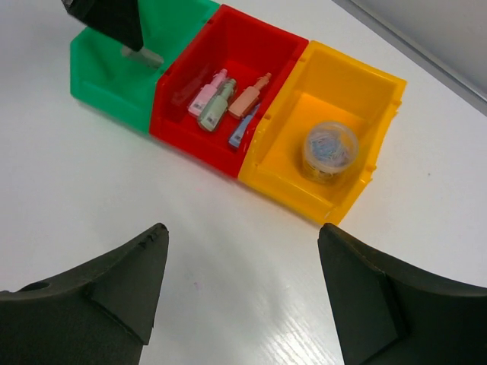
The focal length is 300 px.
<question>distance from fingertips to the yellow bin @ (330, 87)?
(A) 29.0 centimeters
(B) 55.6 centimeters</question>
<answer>A</answer>
